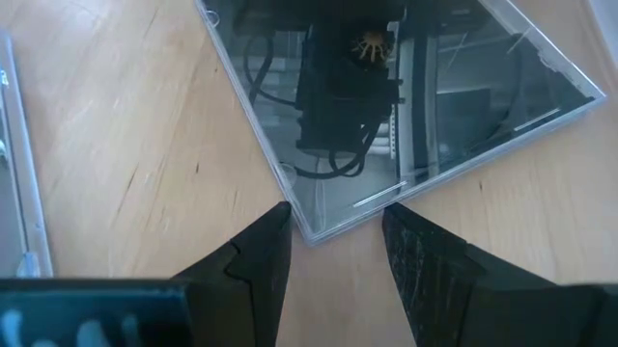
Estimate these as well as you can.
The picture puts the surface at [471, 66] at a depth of 13.4 centimeters.
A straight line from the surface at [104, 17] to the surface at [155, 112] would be 6.3 centimeters long.
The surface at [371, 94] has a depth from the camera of 12.9 centimeters.
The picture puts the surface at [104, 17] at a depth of 14.5 centimeters.
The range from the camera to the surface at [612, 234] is 10.5 centimeters.
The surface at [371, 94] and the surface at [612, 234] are 9.7 centimeters apart.
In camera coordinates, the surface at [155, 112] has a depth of 12.4 centimeters.
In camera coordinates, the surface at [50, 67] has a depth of 13.3 centimeters.
